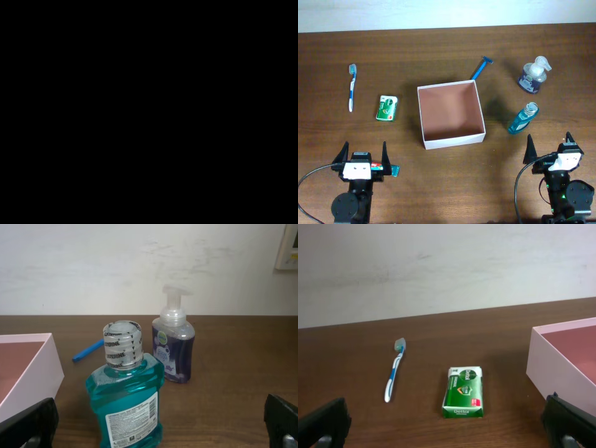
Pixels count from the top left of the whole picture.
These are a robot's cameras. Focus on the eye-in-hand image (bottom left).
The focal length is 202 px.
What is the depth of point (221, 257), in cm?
54.2
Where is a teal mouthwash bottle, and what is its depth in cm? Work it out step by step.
Position in the image: (124, 392)
Opposite edges: (86, 384), (163, 384)
Apparent span = 163 - 86 = 77 px
True span ≈ 7.3 cm
Depth = focal length × true span / apparent span = 202 × 7.3 / 77 = 19.2 cm
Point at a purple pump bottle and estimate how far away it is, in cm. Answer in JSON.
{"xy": [173, 342], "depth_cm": 32.1}
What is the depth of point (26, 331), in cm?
53.2
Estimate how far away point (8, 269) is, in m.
0.569
